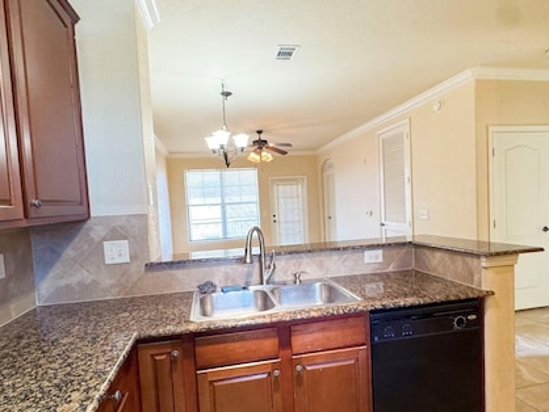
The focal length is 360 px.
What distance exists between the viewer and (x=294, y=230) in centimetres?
872

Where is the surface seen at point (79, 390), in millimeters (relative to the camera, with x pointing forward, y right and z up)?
(987, -544, -519)

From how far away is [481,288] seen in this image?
5.84ft

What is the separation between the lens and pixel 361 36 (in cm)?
277

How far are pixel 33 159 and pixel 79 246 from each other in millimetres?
701

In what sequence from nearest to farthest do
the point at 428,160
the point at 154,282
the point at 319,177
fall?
the point at 154,282
the point at 428,160
the point at 319,177

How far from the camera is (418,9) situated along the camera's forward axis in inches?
95.7

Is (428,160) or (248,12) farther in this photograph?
(428,160)

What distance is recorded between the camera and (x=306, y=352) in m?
1.58

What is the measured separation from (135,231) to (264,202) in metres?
6.43

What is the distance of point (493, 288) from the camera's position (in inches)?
68.9

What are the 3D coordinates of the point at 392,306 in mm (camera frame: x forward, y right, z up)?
(1627, 548, -471)

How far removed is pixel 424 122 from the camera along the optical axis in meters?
4.38

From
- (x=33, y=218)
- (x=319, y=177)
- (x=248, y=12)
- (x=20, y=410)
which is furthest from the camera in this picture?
(x=319, y=177)

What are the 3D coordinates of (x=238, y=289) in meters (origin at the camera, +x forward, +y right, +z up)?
(1.98, -0.20, -0.47)

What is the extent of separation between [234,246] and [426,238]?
591 cm

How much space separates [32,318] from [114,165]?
85 centimetres

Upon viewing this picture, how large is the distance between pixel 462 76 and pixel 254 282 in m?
3.14

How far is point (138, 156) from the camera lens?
6.55 feet

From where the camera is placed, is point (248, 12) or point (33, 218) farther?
point (248, 12)

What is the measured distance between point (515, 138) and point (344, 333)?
3.25 meters

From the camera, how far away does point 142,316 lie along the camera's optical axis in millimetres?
1622

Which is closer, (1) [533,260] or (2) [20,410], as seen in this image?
(2) [20,410]
